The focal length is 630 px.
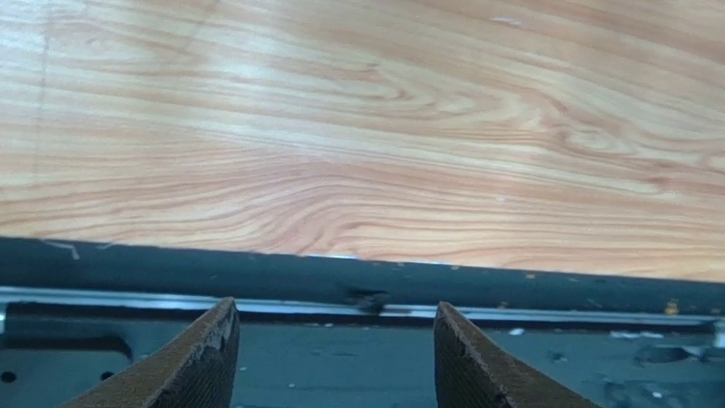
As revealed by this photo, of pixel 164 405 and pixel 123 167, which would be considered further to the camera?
pixel 123 167

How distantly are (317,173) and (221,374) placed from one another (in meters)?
0.16

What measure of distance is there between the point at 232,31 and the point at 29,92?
0.249ft

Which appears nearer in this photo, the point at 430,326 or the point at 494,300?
the point at 430,326

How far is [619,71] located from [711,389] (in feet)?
0.88

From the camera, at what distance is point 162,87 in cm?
23.4

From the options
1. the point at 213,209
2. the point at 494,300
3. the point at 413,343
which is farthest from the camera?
the point at 494,300

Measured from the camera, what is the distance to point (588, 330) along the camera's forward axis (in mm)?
373

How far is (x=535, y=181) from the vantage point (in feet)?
1.02

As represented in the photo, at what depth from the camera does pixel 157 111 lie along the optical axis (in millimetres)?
238

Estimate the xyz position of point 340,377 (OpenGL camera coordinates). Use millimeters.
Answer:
(-12, -92, -326)

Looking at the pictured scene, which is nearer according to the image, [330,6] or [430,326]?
[330,6]

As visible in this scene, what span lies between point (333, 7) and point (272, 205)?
3.38 inches

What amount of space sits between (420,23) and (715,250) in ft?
0.80

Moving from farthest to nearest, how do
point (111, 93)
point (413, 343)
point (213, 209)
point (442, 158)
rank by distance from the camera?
point (413, 343) > point (442, 158) > point (213, 209) > point (111, 93)

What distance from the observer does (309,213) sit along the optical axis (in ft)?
0.91

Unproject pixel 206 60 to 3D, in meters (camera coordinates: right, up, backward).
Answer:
(-0.058, 0.054, -0.235)

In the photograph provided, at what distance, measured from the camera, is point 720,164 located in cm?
34.3

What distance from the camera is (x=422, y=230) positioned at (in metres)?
0.30

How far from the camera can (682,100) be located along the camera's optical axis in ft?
1.03

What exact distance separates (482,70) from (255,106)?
0.10 metres

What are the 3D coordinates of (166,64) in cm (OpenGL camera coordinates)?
(-7.3, 5.1, -23.1)

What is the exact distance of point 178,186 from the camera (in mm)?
254
